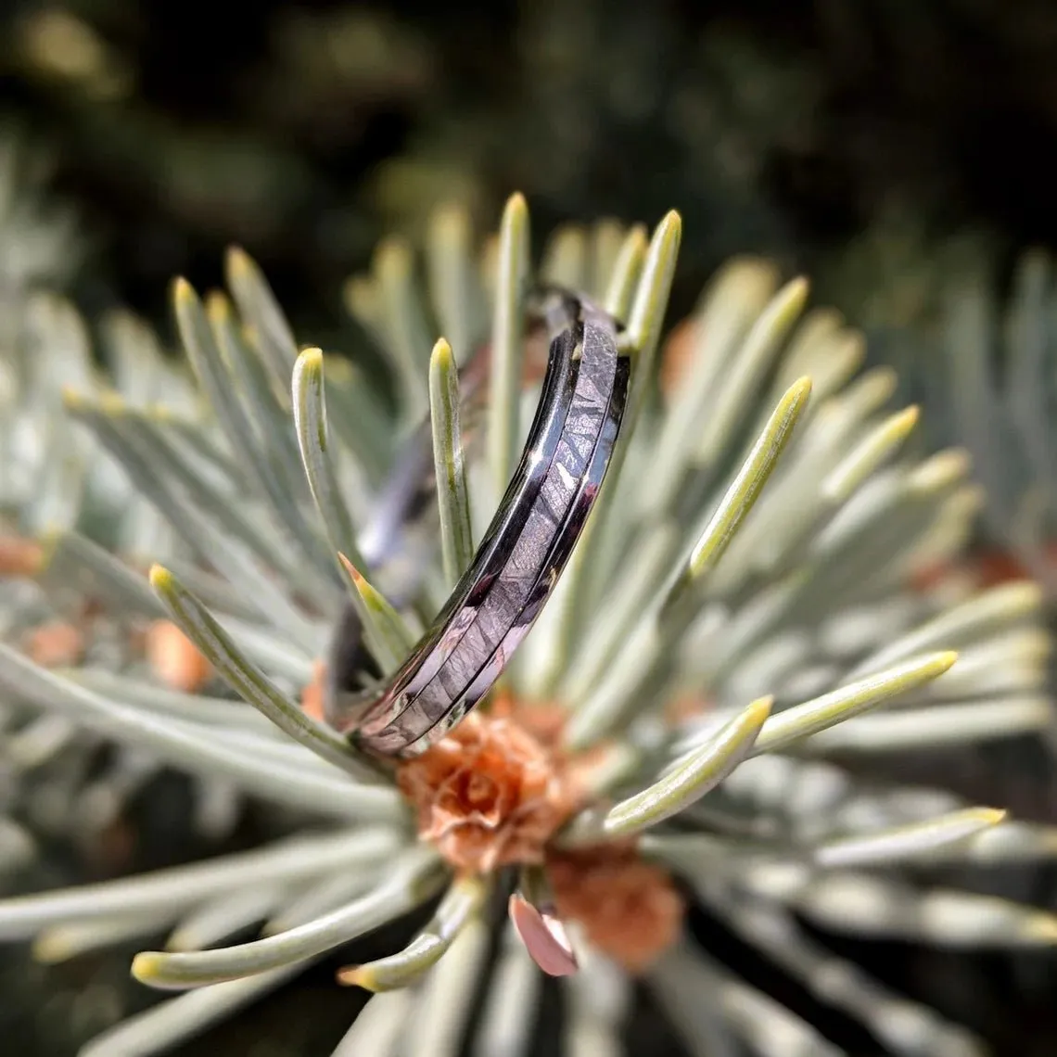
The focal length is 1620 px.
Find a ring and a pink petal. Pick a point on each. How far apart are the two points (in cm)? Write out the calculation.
Ring: pixel (508, 543), depth: about 6.5 cm
Pink petal: pixel (542, 937), depth: about 6.5 cm
Difference in the image plane: about 1.6 cm
Depth difference = 6.5 - 6.5 = 0.0 cm
Total distance = sqrt(difference in the image plane^2 + depth difference^2) = sqrt(1.6^2 + 0.0^2) = 1.6 cm
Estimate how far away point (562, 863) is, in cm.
8.0
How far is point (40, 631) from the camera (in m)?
0.097
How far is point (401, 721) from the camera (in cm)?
6.8
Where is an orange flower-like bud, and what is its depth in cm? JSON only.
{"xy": [489, 795], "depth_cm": 7.5}
